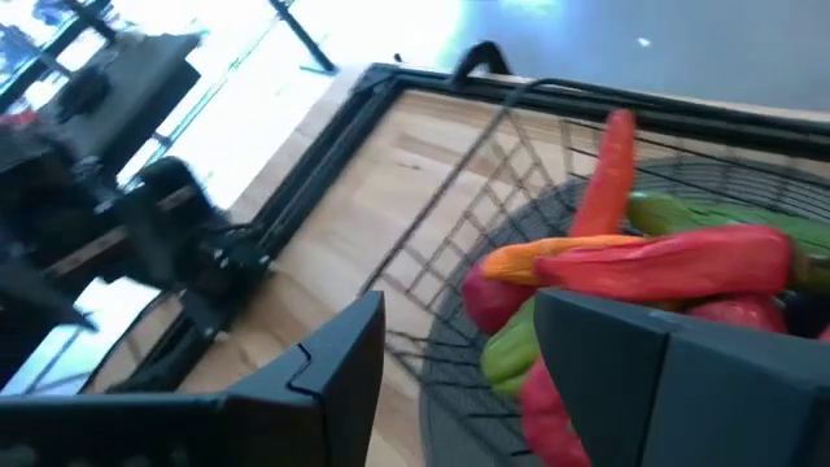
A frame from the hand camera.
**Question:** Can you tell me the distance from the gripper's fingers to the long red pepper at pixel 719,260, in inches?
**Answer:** 6.7 inches

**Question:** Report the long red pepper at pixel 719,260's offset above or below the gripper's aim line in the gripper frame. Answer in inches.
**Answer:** down 1.2 inches

